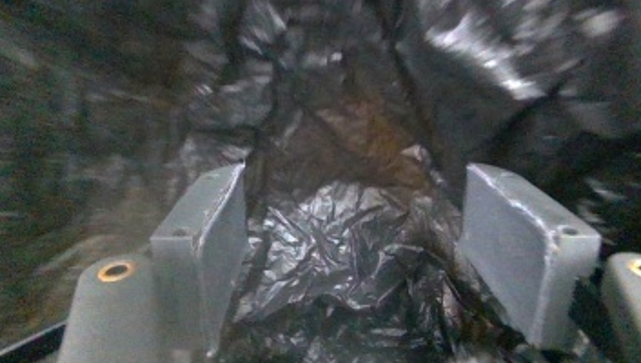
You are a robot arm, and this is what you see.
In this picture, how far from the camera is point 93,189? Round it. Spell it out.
Twelve centimetres

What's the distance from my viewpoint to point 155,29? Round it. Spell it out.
Ten centimetres

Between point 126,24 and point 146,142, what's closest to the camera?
Point 126,24

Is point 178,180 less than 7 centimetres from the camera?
No

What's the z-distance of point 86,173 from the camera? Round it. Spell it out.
Eleven centimetres

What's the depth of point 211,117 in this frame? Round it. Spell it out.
Twelve centimetres

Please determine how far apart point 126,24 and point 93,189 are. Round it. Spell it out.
Five centimetres

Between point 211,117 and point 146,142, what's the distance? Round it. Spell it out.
Two centimetres

